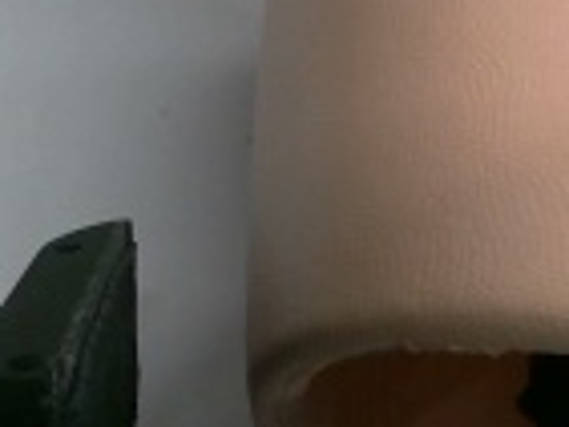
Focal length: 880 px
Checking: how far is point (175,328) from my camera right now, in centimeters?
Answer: 13.6
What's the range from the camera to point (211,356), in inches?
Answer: 5.3
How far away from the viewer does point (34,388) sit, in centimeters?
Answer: 6.7
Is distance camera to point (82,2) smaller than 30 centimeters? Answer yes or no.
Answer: Yes
